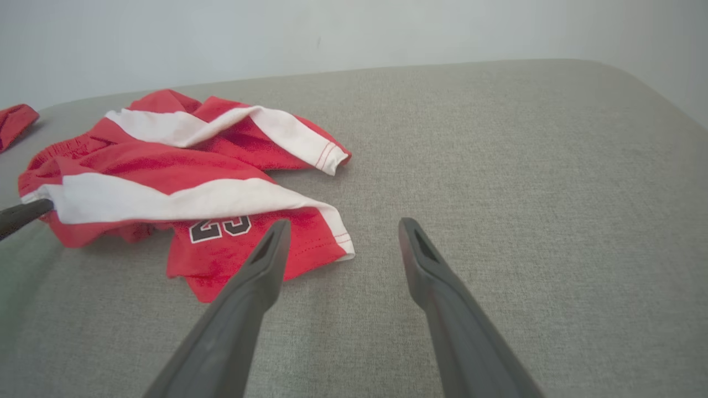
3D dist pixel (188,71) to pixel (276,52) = 0.210 metres
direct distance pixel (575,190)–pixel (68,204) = 0.368 metres
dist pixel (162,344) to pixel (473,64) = 0.456 metres
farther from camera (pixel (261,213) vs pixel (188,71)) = pixel (188,71)
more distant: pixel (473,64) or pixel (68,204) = pixel (473,64)
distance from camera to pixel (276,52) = 0.539 metres
